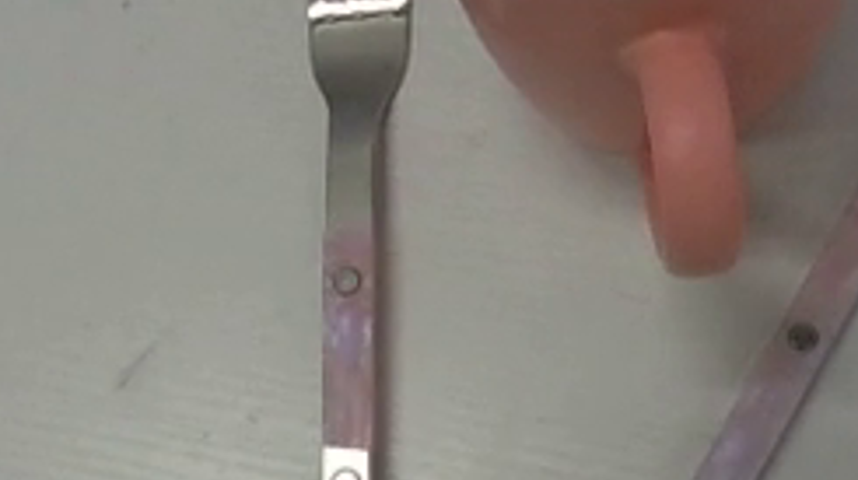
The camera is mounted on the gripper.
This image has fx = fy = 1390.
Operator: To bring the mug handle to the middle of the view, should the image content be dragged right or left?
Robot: left
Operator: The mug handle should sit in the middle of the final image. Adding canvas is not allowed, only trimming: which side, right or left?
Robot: left
